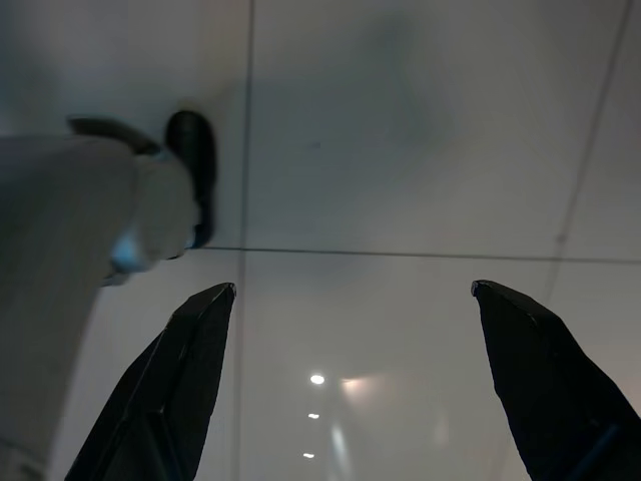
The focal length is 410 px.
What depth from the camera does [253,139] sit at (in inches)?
22.84

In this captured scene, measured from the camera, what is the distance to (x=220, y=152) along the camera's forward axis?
1.895 feet

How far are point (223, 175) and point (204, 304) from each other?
51.8cm

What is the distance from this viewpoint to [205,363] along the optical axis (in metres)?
0.09

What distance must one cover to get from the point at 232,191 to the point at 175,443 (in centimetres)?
54.5

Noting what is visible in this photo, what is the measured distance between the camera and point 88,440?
0.06 meters

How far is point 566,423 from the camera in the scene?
7.2 centimetres

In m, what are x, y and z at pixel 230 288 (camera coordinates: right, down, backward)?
(-0.025, 0.015, -0.112)

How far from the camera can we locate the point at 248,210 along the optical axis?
1.996 ft

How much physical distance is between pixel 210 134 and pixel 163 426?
548mm

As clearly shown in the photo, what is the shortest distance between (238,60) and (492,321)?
21.48 inches

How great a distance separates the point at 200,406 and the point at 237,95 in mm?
542

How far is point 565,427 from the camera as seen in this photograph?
7.2cm

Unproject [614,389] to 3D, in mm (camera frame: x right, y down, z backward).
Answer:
(52, 27, -71)

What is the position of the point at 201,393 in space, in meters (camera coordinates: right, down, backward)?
(-0.025, 0.033, -0.085)

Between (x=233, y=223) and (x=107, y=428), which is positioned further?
(x=233, y=223)

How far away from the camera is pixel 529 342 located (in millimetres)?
85

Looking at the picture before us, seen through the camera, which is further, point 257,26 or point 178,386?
point 257,26

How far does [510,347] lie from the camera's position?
0.09m

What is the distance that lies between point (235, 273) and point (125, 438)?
1.929 feet

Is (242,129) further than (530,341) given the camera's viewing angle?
Yes
